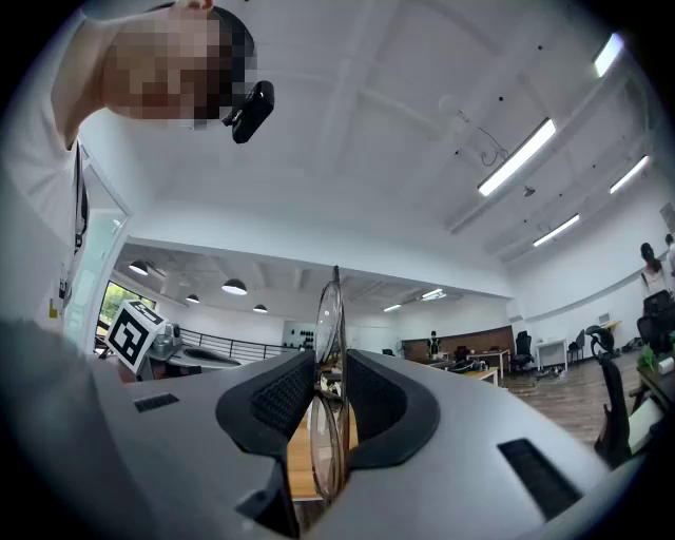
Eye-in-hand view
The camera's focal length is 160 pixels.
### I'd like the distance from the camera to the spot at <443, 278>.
238.7 centimeters.

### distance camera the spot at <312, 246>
187.8 centimeters.

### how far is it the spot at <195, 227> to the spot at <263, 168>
137.2 centimeters.

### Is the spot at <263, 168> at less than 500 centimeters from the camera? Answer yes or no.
Yes.

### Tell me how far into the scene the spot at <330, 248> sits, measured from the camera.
194.0 centimeters.

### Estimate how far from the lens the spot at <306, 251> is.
182.6 centimeters.

